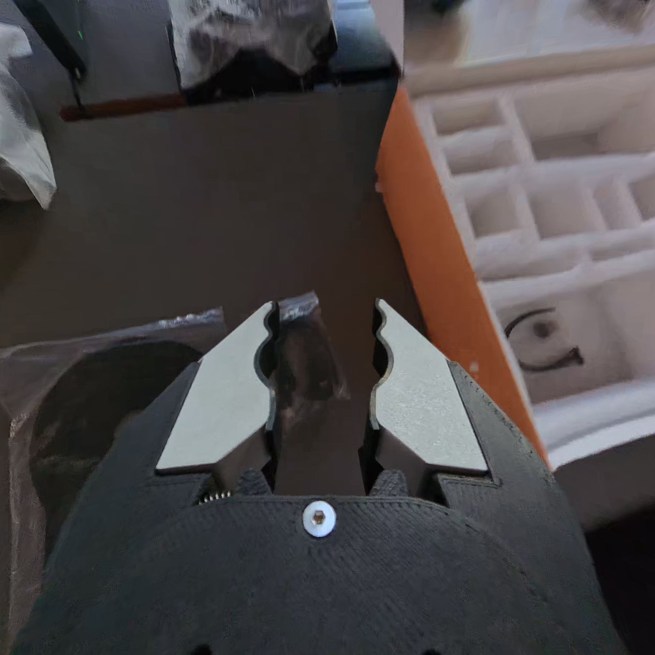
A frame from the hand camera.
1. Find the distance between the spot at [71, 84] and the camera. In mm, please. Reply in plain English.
It's roughly 280 mm from the lens.
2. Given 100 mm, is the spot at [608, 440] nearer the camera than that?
no
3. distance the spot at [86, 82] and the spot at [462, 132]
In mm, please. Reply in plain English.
They're about 376 mm apart.
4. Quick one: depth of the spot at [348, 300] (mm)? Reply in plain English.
It's roughly 262 mm from the lens.
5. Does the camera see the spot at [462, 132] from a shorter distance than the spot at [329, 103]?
yes
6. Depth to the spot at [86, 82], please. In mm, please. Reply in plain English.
About 285 mm from the camera.
